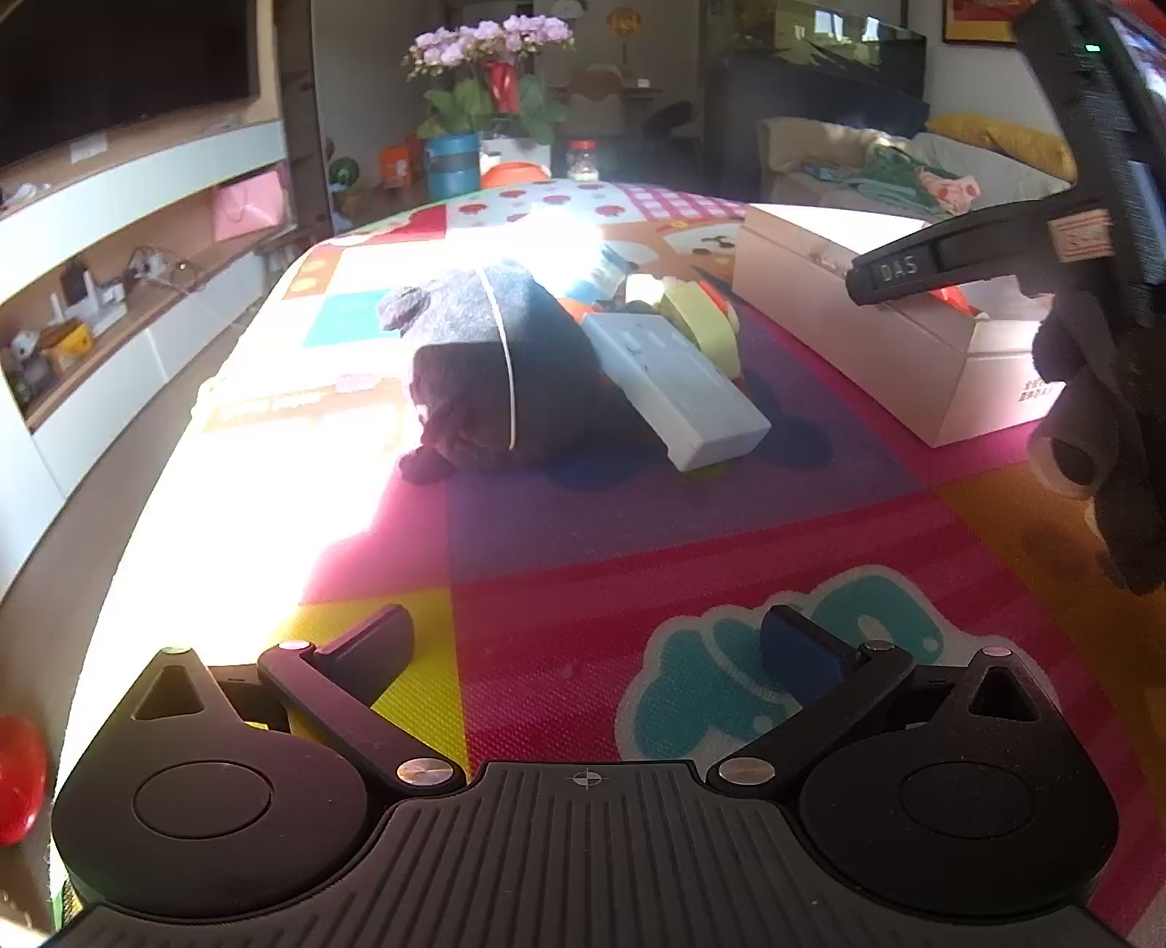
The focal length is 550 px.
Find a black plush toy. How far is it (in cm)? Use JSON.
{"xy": [519, 402], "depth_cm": 19.3}
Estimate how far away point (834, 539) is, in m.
0.181
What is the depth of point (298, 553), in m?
0.177
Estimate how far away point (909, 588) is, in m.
0.162
